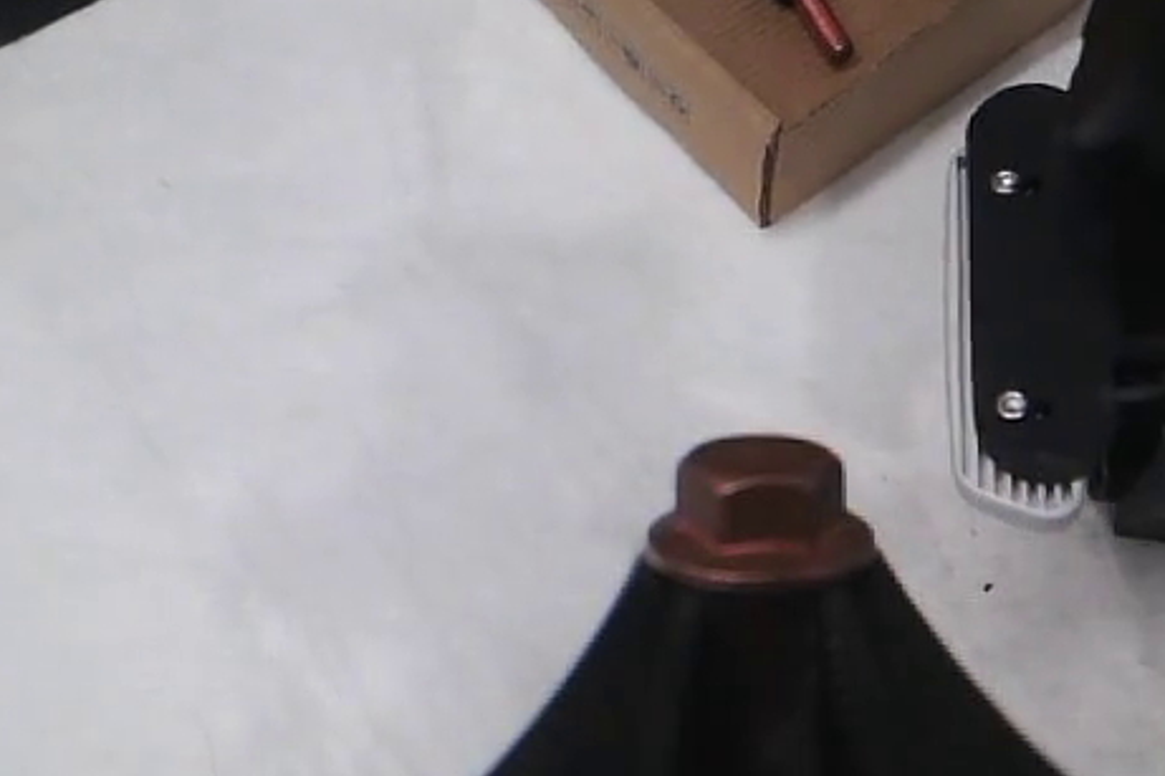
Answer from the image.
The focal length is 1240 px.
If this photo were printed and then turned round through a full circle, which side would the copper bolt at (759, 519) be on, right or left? right
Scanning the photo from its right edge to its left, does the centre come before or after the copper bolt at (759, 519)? after
